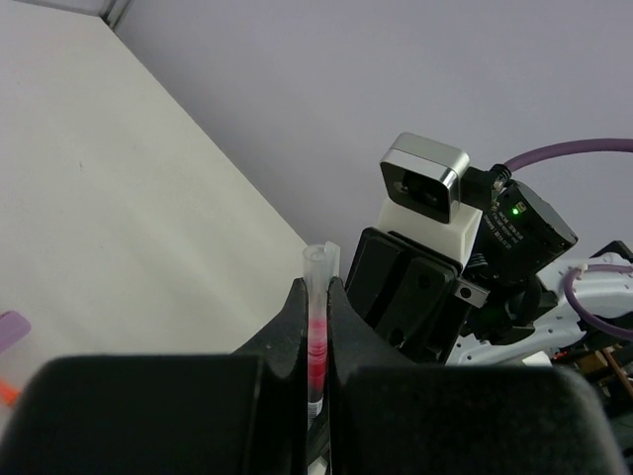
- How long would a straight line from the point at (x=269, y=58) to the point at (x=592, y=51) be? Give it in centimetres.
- 51.7 cm
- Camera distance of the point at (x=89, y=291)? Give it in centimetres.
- 37.8 cm
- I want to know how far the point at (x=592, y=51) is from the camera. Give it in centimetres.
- 57.1 cm
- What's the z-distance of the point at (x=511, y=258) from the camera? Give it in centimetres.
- 26.2 cm
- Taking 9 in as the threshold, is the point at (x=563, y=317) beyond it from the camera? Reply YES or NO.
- YES
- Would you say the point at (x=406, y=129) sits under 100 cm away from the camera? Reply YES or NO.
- YES
